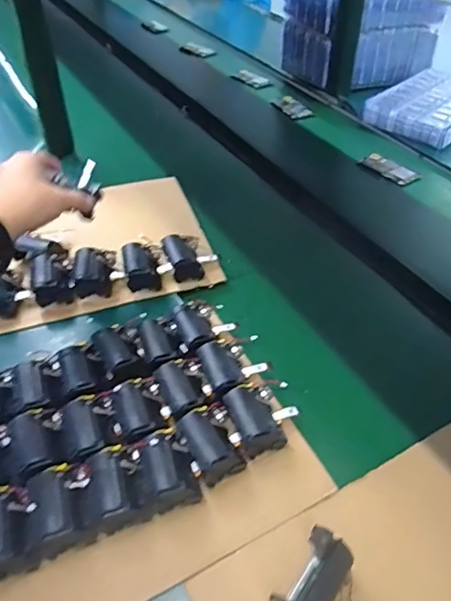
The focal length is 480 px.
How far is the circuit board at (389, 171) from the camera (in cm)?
97.2
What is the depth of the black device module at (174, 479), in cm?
45.6
